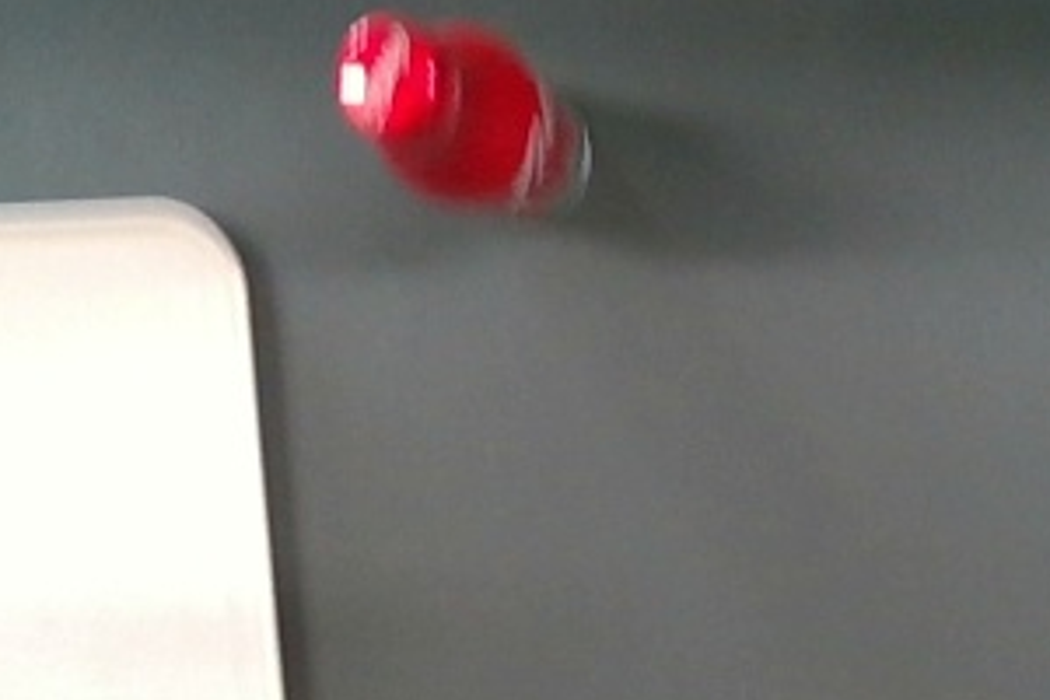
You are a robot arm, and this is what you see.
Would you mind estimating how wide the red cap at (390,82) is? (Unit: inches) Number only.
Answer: 1.0
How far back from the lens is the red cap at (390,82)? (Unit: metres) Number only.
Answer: 0.334
